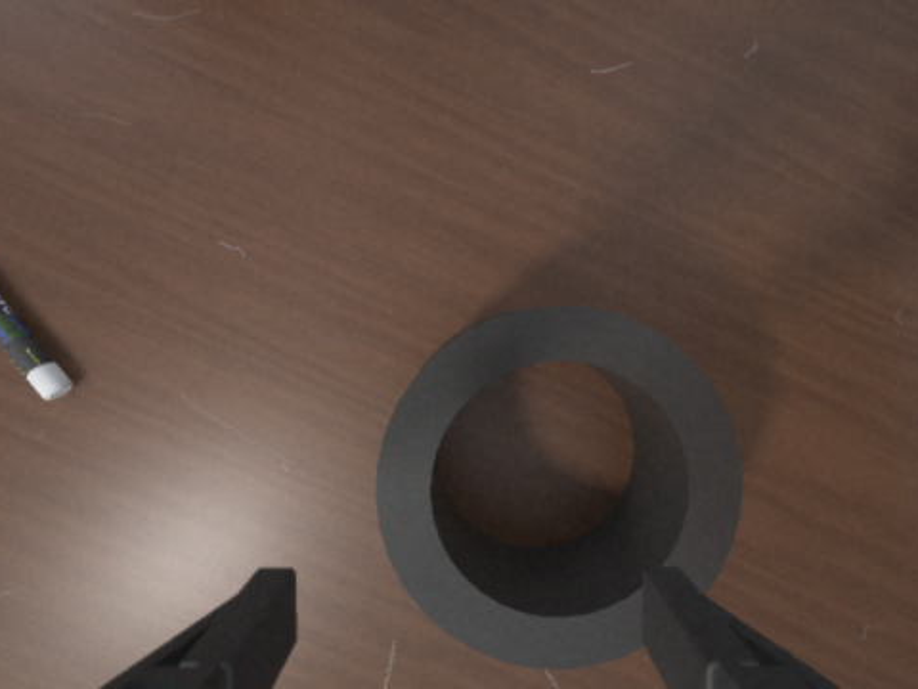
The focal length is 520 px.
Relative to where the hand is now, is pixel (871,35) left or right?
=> Right for pixel (871,35).
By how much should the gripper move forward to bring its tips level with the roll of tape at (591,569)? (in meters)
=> Looks like 0.081 m.
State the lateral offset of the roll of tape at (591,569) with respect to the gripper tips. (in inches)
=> Maybe 1.6 in right.
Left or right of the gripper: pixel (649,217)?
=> For pixel (649,217), it's right.
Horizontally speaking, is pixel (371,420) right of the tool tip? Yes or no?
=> No
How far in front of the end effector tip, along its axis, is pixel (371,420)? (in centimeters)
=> 10.5 cm along the approach axis.
